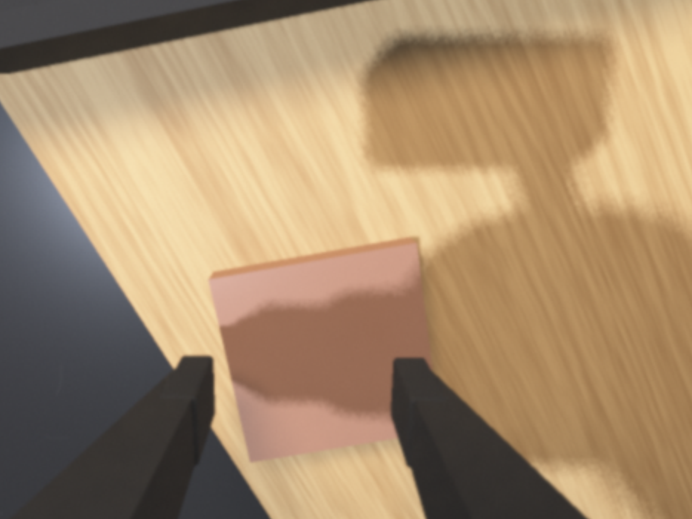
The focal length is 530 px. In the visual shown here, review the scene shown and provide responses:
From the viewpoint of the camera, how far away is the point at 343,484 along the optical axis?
164 mm

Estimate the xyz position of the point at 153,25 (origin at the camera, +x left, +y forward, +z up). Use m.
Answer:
(0.042, 0.115, 0.051)

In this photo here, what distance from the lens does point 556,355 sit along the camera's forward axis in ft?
0.530

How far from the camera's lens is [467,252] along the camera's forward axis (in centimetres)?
15.2

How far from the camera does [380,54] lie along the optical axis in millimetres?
139

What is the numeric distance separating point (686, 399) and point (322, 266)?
120mm

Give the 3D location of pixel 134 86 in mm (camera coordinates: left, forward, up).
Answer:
(55, 134, 44)

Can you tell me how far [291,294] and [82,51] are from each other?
7.8 cm

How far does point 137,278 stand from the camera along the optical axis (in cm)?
14.5

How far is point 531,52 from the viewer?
0.467 ft

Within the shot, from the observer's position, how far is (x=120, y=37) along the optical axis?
0.119 meters

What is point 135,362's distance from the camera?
0.493 ft

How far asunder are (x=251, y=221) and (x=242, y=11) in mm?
52

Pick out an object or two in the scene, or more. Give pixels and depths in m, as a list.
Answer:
- tile (320, 344): 0.144 m
